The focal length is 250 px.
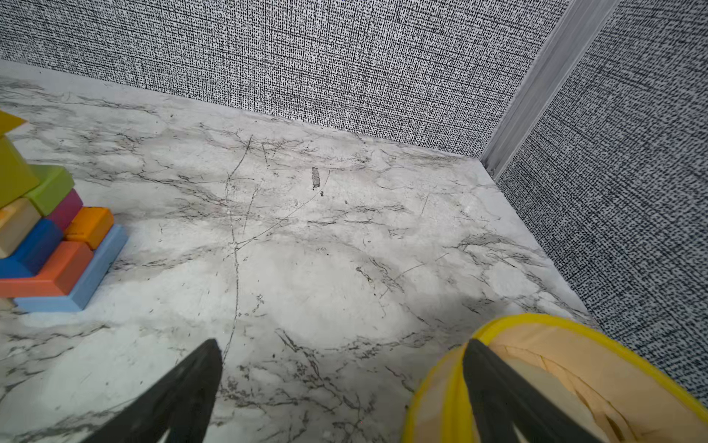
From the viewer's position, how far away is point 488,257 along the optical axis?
0.901 feet

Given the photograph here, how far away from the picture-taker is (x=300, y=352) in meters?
0.17

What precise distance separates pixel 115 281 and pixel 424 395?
22.1cm

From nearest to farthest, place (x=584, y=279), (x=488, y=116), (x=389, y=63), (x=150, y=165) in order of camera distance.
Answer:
(x=150, y=165) < (x=584, y=279) < (x=389, y=63) < (x=488, y=116)

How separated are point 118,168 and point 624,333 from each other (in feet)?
1.88

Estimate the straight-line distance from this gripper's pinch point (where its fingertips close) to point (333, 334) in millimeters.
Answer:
94

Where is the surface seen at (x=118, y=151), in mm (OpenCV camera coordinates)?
(-251, -64, 276)

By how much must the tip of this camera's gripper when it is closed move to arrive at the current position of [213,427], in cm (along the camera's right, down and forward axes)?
(-7.0, 5.8, 4.0)

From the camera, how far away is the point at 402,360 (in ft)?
0.59

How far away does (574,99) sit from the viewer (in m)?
0.37

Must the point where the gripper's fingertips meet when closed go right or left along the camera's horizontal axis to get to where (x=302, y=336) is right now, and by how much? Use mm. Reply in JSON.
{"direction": "left", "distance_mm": 29}

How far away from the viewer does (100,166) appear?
0.835ft

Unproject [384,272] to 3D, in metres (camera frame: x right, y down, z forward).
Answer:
(0.038, 0.051, 0.232)

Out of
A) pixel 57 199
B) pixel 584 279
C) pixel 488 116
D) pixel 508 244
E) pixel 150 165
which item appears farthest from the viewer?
pixel 488 116

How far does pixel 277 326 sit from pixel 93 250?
0.14 m

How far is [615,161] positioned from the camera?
0.31m

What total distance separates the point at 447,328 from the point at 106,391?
0.23 m

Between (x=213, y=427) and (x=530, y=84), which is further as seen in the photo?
(x=530, y=84)

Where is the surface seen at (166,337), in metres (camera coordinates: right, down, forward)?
(-0.115, 0.075, 0.160)

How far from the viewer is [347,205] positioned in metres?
0.29

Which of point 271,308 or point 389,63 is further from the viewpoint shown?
point 389,63

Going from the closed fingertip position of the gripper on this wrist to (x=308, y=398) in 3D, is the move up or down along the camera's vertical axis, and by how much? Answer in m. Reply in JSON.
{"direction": "down", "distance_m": 0.056}

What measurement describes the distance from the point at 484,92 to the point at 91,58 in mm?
665

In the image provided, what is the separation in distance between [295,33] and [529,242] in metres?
0.44

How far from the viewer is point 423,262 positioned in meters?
0.25

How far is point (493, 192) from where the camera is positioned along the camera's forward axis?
0.38 metres

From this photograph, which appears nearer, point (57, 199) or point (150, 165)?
point (57, 199)
